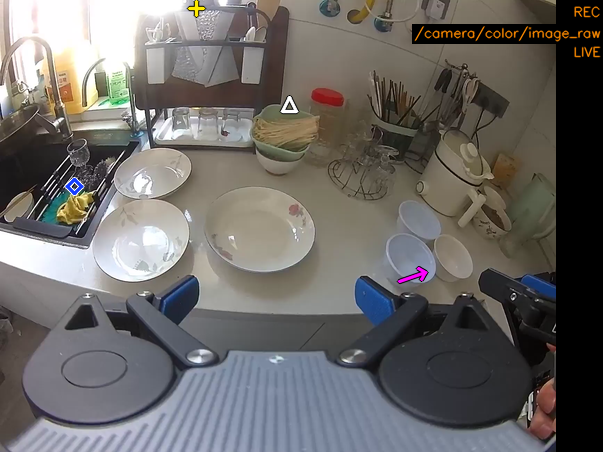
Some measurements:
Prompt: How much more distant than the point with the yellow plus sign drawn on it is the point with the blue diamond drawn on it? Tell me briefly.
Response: Roughly 0.23 m.

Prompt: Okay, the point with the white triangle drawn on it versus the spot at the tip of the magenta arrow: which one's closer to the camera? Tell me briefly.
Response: The spot at the tip of the magenta arrow is the nearer one.

